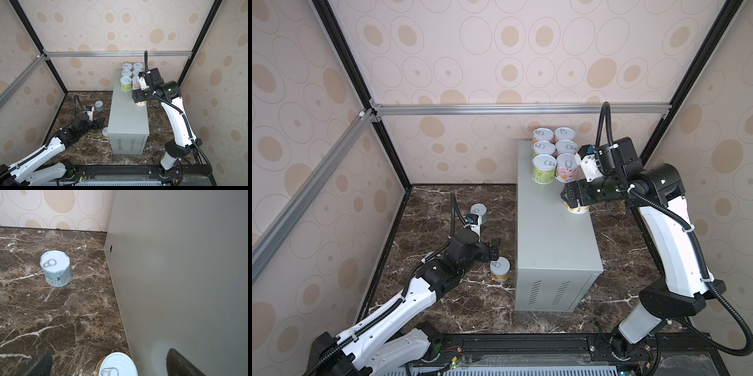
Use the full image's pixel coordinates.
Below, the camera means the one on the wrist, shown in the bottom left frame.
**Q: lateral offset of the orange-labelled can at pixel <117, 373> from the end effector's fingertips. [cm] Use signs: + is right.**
+2

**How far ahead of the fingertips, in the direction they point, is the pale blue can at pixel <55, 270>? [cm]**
23

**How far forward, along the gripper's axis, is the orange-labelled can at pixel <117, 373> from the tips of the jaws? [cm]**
7

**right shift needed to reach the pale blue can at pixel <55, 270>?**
No

